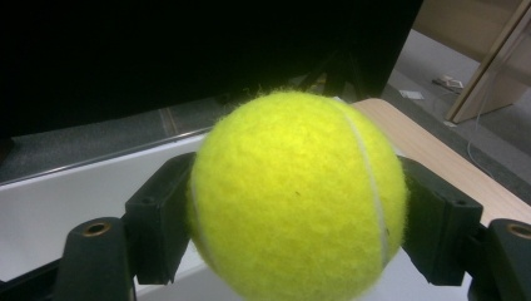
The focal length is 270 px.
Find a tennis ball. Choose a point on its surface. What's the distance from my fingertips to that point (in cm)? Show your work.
Where the fingertips would meet: at (286, 166), depth ≈ 11.2 cm
Tennis ball: at (297, 196), depth ≈ 6.4 cm
Forward = object depth − fingertip depth = 6.4 − 11.2 = -4.8 cm
Right of the fingertips ≈ -0.1 cm
Down from the fingertips ≈ 0.4 cm
Distance = √(forward² + right² + down²) = √((-4.8)² + (-0.1)² + 0.4²) = 4.8 cm
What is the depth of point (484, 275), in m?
0.06
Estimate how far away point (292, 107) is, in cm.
7.1
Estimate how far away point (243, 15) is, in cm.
104.7
